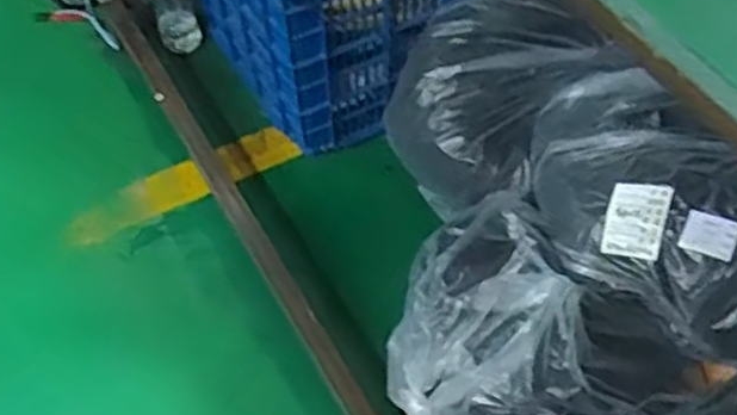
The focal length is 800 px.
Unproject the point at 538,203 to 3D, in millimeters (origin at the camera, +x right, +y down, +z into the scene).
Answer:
(214, -4, 1004)

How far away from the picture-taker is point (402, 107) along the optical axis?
45.21 inches

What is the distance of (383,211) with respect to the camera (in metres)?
1.25

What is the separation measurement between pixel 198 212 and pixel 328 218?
0.20m

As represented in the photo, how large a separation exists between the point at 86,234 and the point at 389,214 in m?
0.45

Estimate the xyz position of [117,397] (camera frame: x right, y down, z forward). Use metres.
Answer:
(-0.387, 0.294, 1.214)

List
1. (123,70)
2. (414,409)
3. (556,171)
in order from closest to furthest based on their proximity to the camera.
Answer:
(414,409) < (556,171) < (123,70)

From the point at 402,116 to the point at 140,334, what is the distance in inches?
19.78

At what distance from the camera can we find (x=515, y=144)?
1050 mm

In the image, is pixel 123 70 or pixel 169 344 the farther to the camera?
pixel 123 70

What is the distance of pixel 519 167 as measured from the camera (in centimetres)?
104.1

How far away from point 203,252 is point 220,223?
1.96 inches

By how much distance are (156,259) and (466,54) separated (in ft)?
1.74

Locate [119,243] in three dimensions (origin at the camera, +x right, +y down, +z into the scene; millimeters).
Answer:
(-361, 55, 1171)

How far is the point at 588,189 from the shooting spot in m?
0.88

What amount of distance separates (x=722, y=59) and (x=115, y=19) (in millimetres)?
1322

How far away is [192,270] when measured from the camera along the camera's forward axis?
1.16 metres

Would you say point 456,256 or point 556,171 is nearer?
point 456,256

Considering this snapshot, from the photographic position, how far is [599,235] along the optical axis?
33.76 inches

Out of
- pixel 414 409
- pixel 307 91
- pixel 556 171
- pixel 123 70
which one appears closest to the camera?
pixel 414 409

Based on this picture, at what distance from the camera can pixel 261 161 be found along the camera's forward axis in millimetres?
1256

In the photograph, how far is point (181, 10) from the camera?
1.38 meters

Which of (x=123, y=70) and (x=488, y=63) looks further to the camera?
(x=123, y=70)
